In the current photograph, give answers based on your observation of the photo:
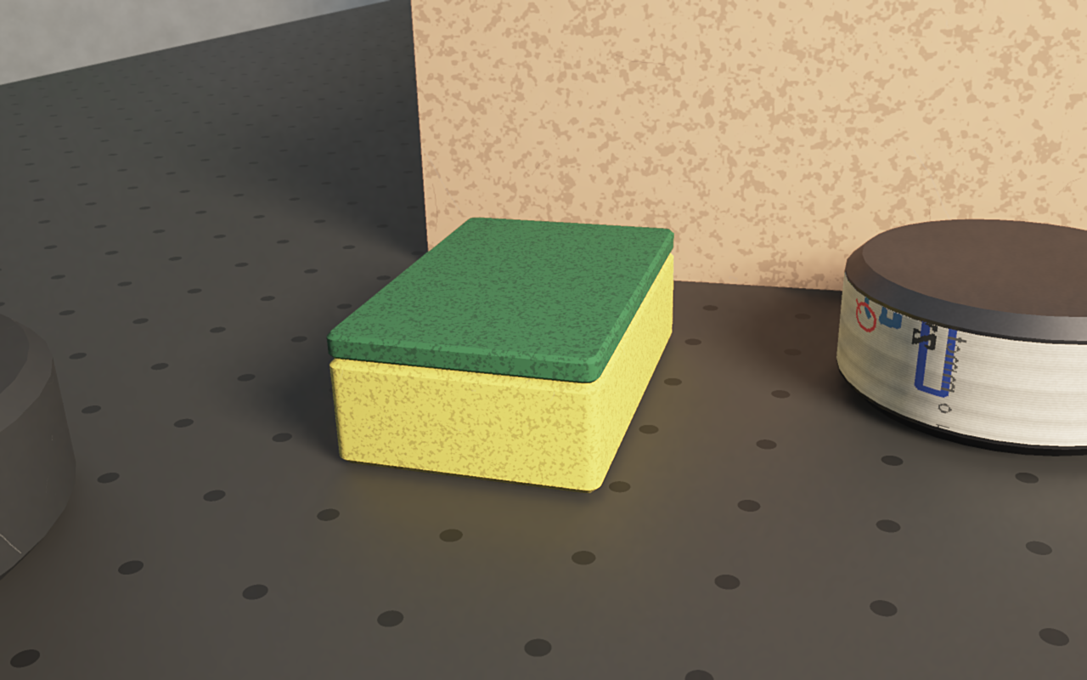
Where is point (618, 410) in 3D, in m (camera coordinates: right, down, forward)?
(0.018, 0.017, 0.251)

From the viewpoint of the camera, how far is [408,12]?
4.083 ft

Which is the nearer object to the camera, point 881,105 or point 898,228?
point 898,228

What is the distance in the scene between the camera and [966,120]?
0.325 meters

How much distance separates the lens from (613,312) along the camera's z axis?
0.249 m

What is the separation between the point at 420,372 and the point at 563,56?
0.153 meters

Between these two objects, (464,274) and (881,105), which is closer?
(464,274)

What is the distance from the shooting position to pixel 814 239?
35.0 cm

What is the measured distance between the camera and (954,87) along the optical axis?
0.322m

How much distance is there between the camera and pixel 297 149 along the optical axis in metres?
0.576

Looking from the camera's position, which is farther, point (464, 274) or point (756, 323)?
point (756, 323)

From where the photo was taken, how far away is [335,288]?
1.209 ft

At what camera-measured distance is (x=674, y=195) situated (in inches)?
14.04

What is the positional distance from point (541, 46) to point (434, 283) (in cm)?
11.6

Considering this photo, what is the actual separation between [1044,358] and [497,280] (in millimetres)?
129

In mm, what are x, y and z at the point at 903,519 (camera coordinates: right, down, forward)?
(76, 38, 226)

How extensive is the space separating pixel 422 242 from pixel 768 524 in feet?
0.739

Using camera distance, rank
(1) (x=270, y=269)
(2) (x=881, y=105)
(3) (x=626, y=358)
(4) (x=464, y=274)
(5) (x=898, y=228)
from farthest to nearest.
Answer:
(1) (x=270, y=269)
(2) (x=881, y=105)
(5) (x=898, y=228)
(4) (x=464, y=274)
(3) (x=626, y=358)

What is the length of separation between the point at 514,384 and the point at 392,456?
37 mm

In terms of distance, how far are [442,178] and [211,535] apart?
0.181 m

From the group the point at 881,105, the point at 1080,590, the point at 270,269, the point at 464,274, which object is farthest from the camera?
the point at 270,269

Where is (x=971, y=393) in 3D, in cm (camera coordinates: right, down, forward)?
(9.9, 1.2, 24.6)

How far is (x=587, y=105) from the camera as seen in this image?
352 mm
